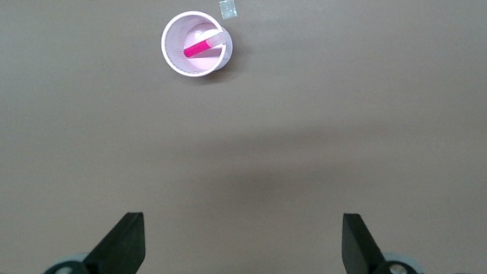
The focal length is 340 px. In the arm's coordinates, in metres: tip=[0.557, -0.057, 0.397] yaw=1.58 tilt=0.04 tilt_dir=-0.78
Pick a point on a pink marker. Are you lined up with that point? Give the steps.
Pink marker: at (217, 39)
Going straight down, the gripper lands at: (267, 101)
Offset right in the image ≈ -0.063 m
Offset up in the image ≈ 0.101 m
Image right, in the arm's axes = (cos(yaw), sin(yaw)) = (cos(1.58), sin(1.58)) = (-0.009, 1.000)
Image up, in the arm's axes = (-sin(yaw), cos(yaw)) = (-1.000, -0.009)
Move = offset right * image right + offset up * image up = -0.063 * (-0.009, 1.000) + 0.101 * (-1.000, -0.009) = (-0.100, -0.064) m
New position = tip + move = (0.557, -0.057) + (-0.100, -0.064) = (0.457, -0.121) m
Distance to move = sqrt((-0.100)^2 + (-0.064)^2) = 0.119 m
Lined up (within 0.02 m)? 0.119 >= 0.02, so no
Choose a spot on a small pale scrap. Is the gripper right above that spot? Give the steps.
Small pale scrap: at (227, 4)
Going straight down, the gripper lands at: (267, 101)
Offset right in the image ≈ -0.065 m
Offset up in the image ≈ 0.161 m
Image right, in the arm's axes = (cos(yaw), sin(yaw)) = (cos(1.58), sin(1.58)) = (-0.009, 1.000)
Image up, in the arm's axes = (-sin(yaw), cos(yaw)) = (-1.000, -0.009)
Move = offset right * image right + offset up * image up = -0.065 * (-0.009, 1.000) + 0.161 * (-1.000, -0.009) = (-0.160, -0.066) m
New position = tip + move = (0.557, -0.057) + (-0.160, -0.066) = (0.397, -0.123) m
Distance to move = sqrt((-0.160)^2 + (-0.066)^2) = 0.173 m
Lined up (within 0.02 m)? 0.173 >= 0.02, so no
